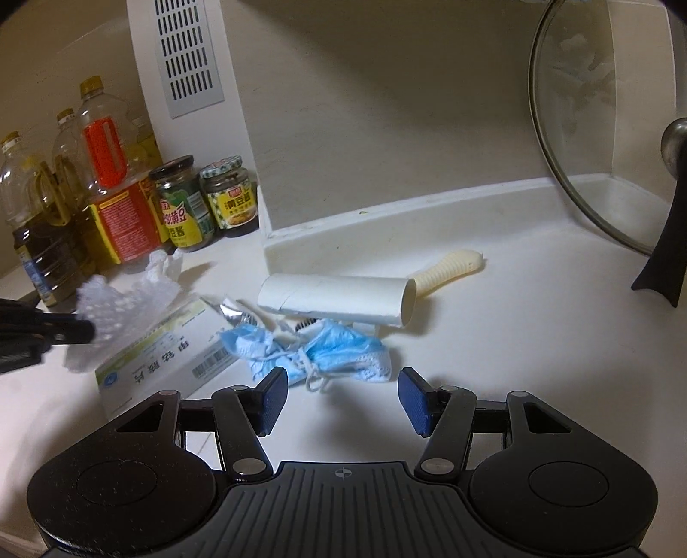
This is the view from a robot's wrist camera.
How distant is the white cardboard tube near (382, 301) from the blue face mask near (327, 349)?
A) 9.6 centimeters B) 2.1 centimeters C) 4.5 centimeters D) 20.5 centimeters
C
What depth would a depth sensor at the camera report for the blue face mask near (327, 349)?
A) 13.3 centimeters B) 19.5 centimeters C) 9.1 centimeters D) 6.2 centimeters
B
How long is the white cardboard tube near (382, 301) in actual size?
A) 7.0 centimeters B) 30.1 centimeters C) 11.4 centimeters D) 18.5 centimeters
C
